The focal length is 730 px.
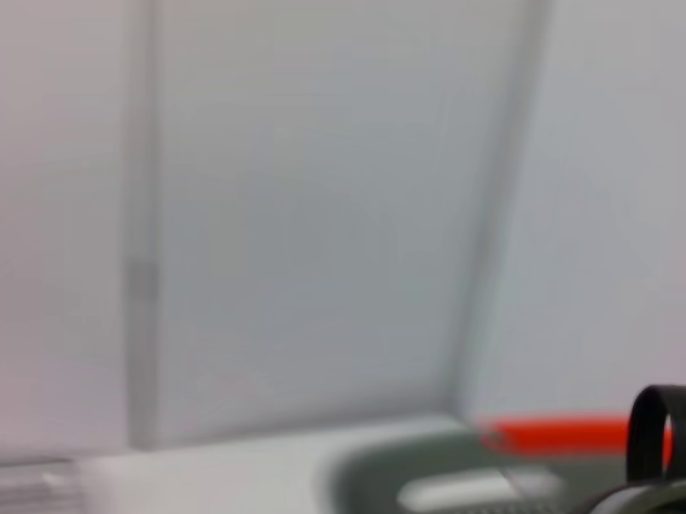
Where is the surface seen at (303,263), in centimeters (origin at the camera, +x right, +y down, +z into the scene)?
(-3.7, 0.6, 68.5)

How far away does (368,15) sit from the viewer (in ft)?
1.964

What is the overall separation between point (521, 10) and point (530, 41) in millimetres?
28

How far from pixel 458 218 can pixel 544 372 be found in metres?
0.165

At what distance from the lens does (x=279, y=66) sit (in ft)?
1.962

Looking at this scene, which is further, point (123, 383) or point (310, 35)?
point (123, 383)

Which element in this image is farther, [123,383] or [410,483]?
[123,383]

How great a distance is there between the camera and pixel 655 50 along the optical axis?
502 mm

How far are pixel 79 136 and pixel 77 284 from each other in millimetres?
133

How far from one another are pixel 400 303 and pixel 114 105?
1.062 ft

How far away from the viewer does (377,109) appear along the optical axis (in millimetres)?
630

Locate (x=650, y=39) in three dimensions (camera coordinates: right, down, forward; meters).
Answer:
(0.212, -0.151, 0.506)

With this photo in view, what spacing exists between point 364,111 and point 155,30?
0.179m

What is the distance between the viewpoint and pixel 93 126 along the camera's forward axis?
59.2 cm

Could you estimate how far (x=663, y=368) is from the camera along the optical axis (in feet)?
1.653

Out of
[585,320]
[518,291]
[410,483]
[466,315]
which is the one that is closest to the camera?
[410,483]

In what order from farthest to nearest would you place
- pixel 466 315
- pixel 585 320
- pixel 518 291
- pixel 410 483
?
pixel 466 315 → pixel 518 291 → pixel 585 320 → pixel 410 483

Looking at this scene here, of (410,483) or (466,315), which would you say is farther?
(466,315)

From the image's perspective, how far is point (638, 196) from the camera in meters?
0.520

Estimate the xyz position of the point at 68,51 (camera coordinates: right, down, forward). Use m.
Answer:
(-0.208, -0.156, 0.564)

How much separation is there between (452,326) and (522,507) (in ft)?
0.889

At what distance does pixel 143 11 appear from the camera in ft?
1.841

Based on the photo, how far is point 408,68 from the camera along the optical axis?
2.048ft
